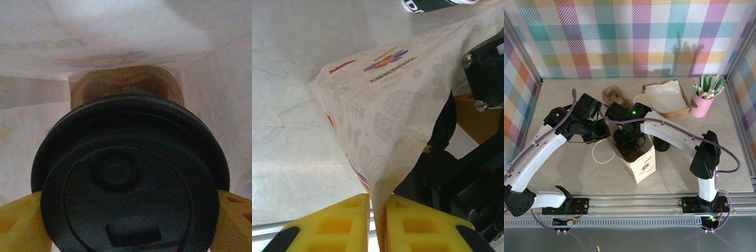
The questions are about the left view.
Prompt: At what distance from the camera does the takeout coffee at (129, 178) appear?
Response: 0.077 meters

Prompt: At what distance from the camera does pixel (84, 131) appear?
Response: 0.080 meters

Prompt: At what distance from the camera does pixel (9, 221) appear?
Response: 0.070 meters

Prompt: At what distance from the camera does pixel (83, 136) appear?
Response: 0.076 meters

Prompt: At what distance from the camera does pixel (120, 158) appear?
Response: 0.074 meters

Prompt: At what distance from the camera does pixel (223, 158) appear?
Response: 0.084 meters

